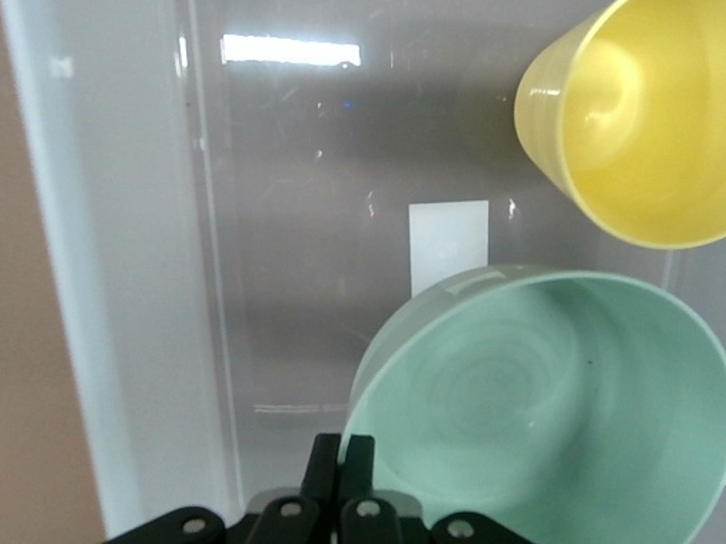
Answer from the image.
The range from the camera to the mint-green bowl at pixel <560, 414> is 0.194 m.
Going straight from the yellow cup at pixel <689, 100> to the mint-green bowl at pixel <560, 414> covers 0.124 m.
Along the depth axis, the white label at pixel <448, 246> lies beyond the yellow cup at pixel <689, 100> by 0.050 m.
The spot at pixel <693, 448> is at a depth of 0.158 m.
